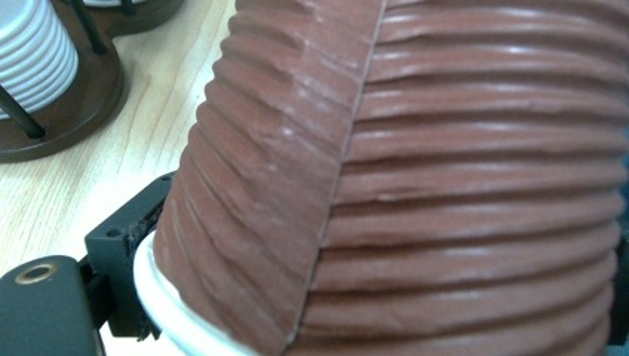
* **depth of point (45, 31):** 15.8 centimeters
* **depth of point (40, 233):** 16.1 centimeters
* **depth of point (390, 120):** 5.0 centimeters
* **depth of point (40, 244):** 15.9 centimeters
* **depth of point (106, 71):** 19.4 centimeters
* **depth of point (33, 252):** 15.7 centimeters
